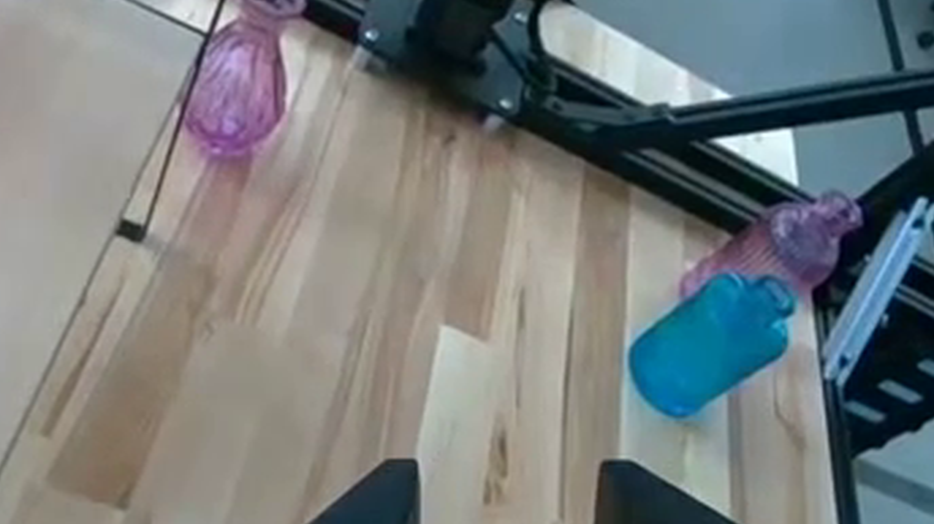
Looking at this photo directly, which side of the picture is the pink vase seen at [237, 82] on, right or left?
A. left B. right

A

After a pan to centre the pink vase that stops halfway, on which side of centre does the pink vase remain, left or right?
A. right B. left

B

